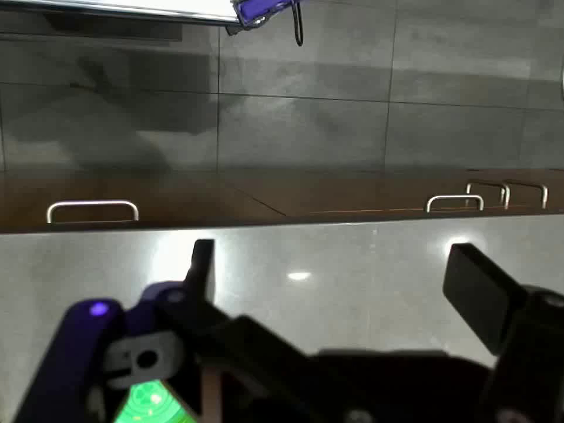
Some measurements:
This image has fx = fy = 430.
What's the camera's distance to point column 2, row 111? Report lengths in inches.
approx. 44.1 inches
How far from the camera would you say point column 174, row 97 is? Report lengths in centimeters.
approx. 126.0 centimeters
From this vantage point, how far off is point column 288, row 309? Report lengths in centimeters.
approx. 48.3 centimeters
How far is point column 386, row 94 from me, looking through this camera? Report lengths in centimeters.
approx. 149.6 centimeters
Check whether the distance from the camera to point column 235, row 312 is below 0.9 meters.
yep
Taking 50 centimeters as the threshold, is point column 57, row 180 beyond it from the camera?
yep
